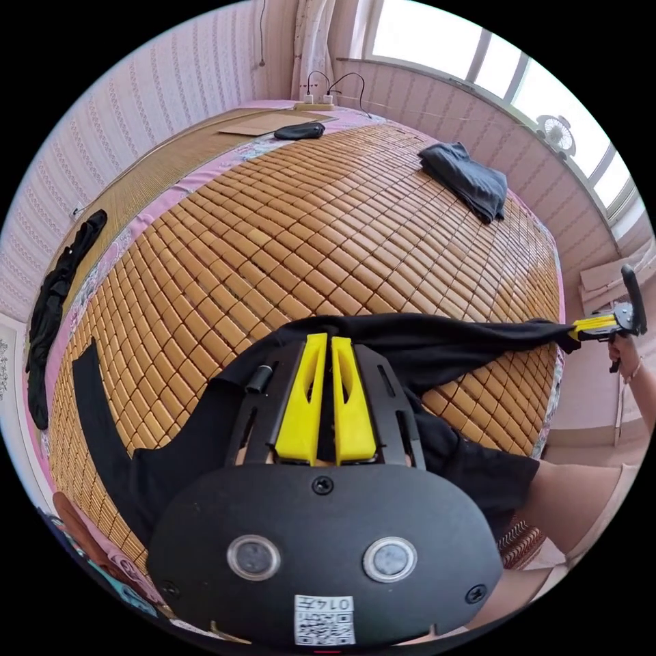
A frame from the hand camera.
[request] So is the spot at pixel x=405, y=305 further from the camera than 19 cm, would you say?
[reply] yes
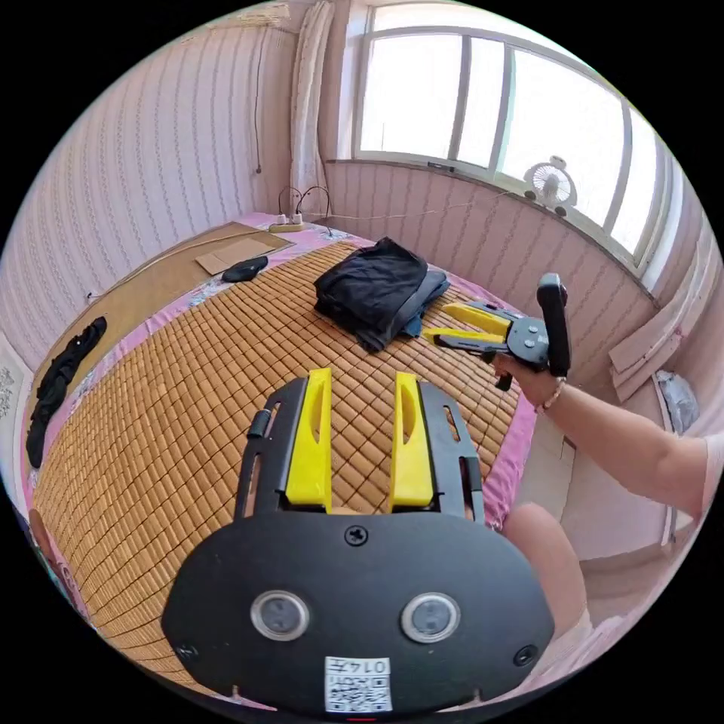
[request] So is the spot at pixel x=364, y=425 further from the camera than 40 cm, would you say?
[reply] no
